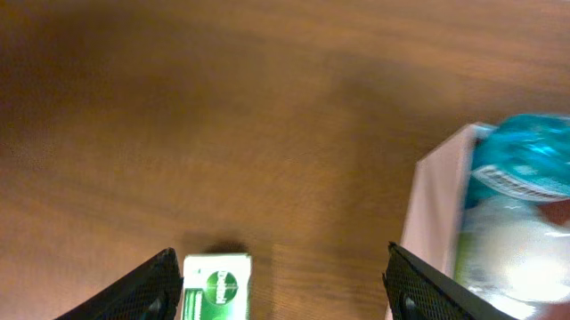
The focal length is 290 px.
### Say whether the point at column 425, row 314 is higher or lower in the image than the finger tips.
lower

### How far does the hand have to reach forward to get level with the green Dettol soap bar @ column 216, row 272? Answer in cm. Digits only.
10.7

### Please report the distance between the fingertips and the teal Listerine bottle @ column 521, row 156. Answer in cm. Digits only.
16.5

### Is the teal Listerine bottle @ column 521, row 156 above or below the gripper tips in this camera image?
above

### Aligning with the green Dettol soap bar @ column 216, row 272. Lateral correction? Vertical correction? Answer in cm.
5.8 to the left / 12.0 down

